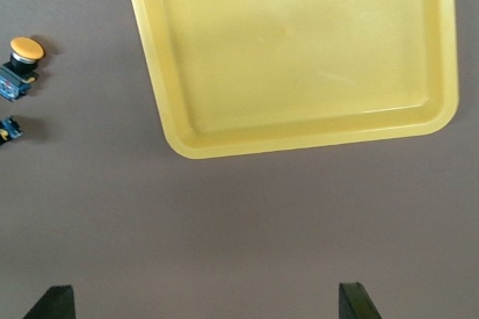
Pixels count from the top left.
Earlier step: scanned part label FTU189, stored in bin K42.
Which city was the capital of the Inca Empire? Cusco was the capital of the Inca Empire.
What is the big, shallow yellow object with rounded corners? A tray
State the lateral offset of the yellow tray seen at [178, 116] with respect to the gripper tips. In cm, please. 5.8cm to the left.
how far till the fingertips are even with the yellow tray seen at [178, 116]
In cm, please. 39.2cm.
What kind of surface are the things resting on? They are on a plain, flat, greyish-brown surface.
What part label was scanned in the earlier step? The scanned part label was FTU189.
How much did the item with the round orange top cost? Can't tell from the photo
